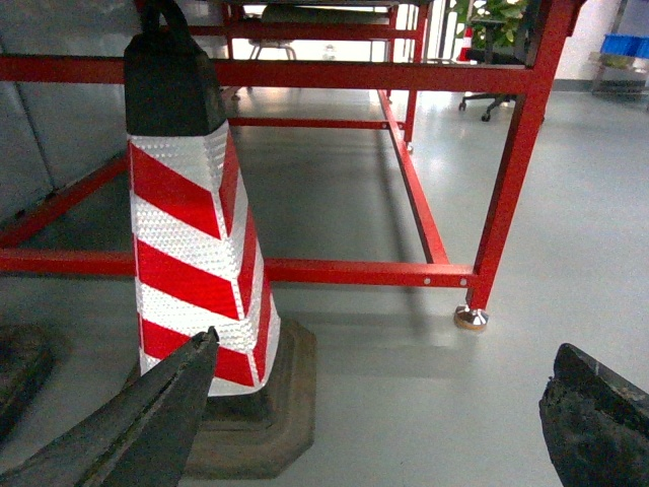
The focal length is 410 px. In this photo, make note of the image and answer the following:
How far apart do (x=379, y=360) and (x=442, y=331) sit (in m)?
0.175

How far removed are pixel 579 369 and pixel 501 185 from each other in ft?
2.428

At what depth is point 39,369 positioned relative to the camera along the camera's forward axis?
2.482 ft

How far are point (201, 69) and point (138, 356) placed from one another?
0.612 m

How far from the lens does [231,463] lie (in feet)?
2.061

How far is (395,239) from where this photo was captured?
4.081 feet

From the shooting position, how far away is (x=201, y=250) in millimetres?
536

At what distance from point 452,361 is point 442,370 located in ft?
0.121

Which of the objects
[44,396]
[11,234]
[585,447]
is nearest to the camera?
[585,447]

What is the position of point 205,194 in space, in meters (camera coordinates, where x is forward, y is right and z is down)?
(0.506, -0.158, -0.072)

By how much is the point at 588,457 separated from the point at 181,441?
83mm

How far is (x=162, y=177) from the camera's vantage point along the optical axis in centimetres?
49.7

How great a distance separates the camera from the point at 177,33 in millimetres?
443

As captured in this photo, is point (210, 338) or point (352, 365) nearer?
point (210, 338)

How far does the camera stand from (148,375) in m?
0.082

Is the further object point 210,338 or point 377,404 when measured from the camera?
point 377,404

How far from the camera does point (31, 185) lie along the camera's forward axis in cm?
122.1

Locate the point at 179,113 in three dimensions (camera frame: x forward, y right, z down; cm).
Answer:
(47.0, -17.6, -16.1)

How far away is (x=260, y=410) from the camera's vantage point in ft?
2.177

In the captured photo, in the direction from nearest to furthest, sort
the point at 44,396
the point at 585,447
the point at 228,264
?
the point at 585,447 → the point at 228,264 → the point at 44,396

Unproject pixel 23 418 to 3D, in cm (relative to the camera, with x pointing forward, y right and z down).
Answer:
(70.4, -53.7, 29.1)

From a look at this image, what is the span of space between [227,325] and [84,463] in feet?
1.778

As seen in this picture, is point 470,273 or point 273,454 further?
point 470,273
